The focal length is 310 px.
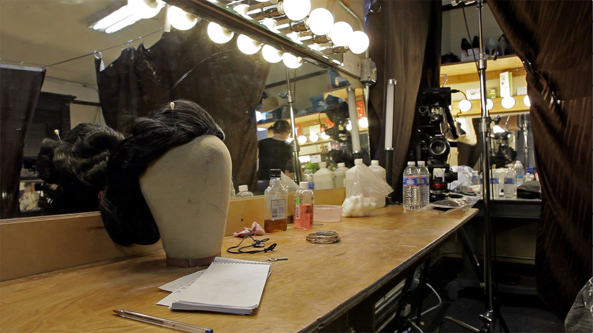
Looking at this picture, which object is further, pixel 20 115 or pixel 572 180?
pixel 572 180

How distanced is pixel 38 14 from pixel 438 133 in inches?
74.8

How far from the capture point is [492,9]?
177cm

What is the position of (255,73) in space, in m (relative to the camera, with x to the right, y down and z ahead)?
(-0.17, -0.38, 1.27)

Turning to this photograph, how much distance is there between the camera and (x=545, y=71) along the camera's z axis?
1627mm

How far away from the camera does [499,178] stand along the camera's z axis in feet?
8.46

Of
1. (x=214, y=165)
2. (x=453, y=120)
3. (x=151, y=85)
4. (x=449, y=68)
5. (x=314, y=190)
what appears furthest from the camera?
(x=449, y=68)

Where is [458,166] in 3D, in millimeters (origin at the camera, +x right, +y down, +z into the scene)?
(1481, 0, 2869)

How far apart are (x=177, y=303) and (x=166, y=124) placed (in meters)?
0.32

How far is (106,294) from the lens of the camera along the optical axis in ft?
1.57

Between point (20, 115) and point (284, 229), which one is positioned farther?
point (284, 229)

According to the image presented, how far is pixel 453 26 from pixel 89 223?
3.53 m

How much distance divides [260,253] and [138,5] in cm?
72

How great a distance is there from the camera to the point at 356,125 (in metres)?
1.94

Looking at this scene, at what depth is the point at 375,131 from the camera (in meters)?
2.05

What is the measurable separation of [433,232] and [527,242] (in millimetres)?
2018

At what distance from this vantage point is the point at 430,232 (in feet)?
3.09

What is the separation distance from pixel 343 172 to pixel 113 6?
120 cm

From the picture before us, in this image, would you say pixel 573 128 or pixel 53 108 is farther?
pixel 573 128

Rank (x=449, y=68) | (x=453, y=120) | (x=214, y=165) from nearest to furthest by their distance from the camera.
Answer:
1. (x=214, y=165)
2. (x=453, y=120)
3. (x=449, y=68)

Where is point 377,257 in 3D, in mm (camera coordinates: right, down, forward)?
(173, 195, 667)

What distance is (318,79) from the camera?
167 centimetres

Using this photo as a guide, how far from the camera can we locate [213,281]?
48 centimetres
